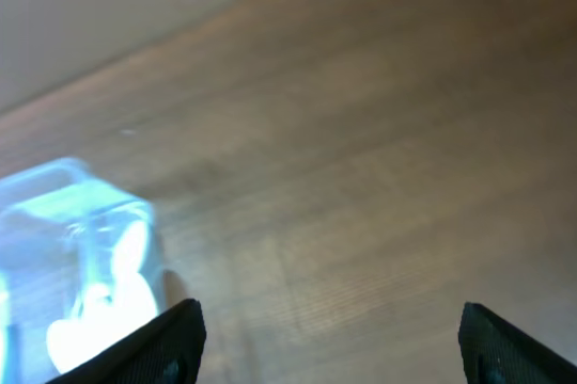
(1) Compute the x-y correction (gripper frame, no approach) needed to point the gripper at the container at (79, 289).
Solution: 26.1cm to the left, 16.9cm down
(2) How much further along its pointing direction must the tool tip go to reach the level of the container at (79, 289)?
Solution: Around 20.6cm
